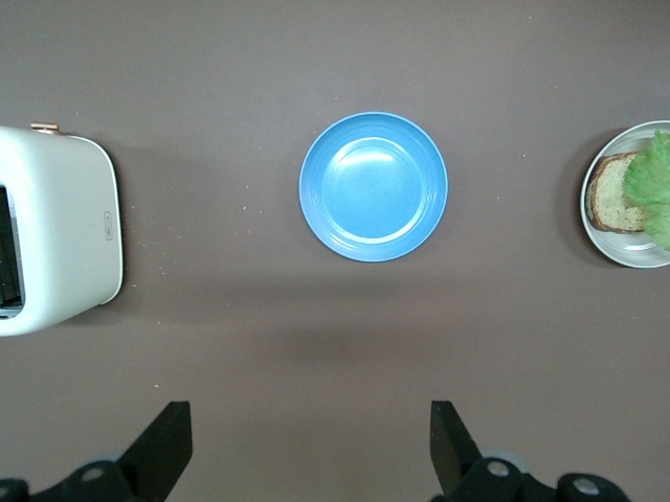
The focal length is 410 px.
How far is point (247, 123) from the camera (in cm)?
55.4
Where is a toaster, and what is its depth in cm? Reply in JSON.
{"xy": [61, 256], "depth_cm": 44.3}
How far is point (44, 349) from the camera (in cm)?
60.7
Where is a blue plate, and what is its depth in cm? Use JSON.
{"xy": [373, 175], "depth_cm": 55.8}
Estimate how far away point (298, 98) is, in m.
0.548
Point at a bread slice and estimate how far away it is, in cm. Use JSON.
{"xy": [610, 211], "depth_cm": 55.3}
